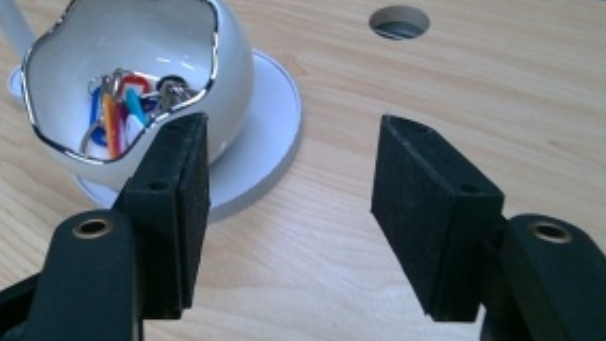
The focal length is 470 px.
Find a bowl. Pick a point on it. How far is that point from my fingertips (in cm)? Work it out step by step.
Where the fingertips would meet: at (291, 163), depth ≈ 11.2 cm
Bowl: at (137, 62), depth ≈ 32.5 cm
Forward = object depth - fingertip depth = 32.5 - 11.2 = 21.3 cm
Right of the fingertips ≈ -9.1 cm
Down from the fingertips ≈ -5.8 cm
Distance = sqrt(forward^2 + right^2 + down^2) = sqrt(21.3^2 + (-9.1)^2 + (-5.8)^2) = 23.9 cm
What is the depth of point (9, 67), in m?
0.426
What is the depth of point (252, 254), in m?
0.269
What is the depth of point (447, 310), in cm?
8.1
